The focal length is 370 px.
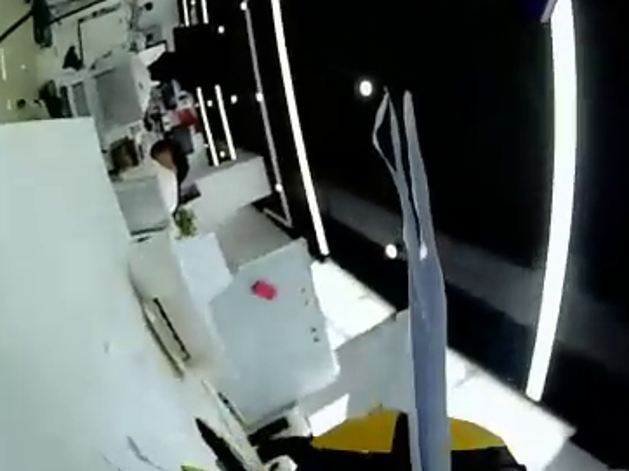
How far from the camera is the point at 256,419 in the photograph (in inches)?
69.42

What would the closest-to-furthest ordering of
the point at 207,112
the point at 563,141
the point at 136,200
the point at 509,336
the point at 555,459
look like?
the point at 563,141, the point at 136,200, the point at 555,459, the point at 509,336, the point at 207,112

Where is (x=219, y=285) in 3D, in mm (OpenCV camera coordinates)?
(-353, 179, 1311)

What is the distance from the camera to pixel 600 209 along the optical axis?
1.77 meters

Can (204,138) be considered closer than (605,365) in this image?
No

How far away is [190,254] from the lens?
3.939ft

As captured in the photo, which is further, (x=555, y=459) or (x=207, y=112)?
(x=207, y=112)

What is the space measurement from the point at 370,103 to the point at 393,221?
1.30m

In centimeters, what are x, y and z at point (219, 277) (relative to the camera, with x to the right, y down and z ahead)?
(-35.0, 14.7, 130.6)

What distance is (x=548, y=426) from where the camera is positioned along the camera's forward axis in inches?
93.26

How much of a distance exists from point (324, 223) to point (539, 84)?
377.3 cm

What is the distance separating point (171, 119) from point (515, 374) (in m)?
7.39

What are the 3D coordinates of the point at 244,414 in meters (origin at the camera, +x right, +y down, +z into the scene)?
(-0.401, 0.899, 1.707)

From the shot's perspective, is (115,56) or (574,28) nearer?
(574,28)

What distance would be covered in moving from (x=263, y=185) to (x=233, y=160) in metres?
0.71

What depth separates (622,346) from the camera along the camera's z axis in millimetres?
1854

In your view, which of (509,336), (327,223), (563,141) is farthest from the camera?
(327,223)

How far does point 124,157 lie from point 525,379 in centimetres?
418.6

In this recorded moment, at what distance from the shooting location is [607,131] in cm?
155.7

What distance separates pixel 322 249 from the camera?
549.0 centimetres

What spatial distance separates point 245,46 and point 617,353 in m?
6.39

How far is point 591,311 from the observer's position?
6.727 ft

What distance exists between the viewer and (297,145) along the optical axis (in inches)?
183.54
